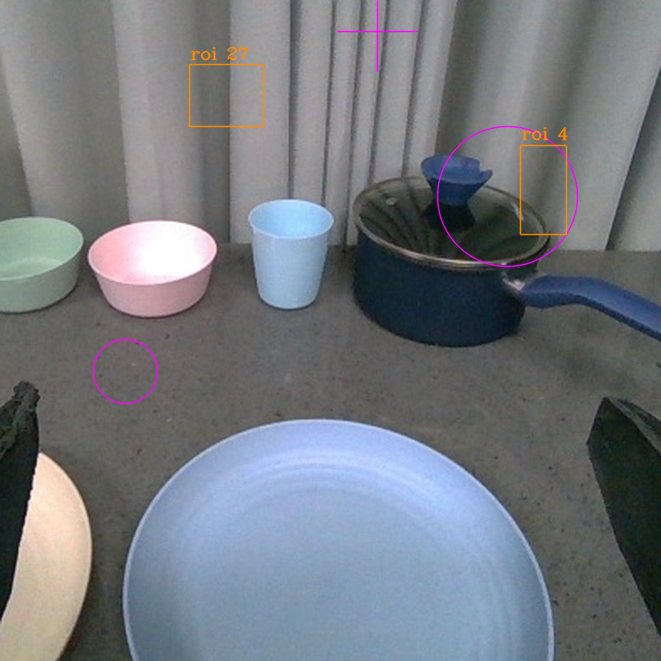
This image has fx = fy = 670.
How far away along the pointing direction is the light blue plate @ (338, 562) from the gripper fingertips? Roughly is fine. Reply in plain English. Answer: Along the gripper's pointing direction, the light blue plate @ (338, 562) lies ahead of the fingertips by 172 mm.
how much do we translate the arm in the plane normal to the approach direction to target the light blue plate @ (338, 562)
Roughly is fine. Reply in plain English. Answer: Lining the jaws up with the light blue plate @ (338, 562) requires a translation of 40 mm to the right and 272 mm down.
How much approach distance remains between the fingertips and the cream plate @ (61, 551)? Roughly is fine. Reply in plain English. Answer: To be level with the cream plate @ (61, 551), the gripper must still advance 167 mm.
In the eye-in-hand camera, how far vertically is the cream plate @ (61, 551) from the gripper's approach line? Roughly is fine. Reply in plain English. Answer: On the wrist cam picture, the cream plate @ (61, 551) is away from where the fingers aim, vertically, by 257 mm down.
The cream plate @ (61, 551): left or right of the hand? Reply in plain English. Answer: To line up with the cream plate @ (61, 551), the gripper must shift left.
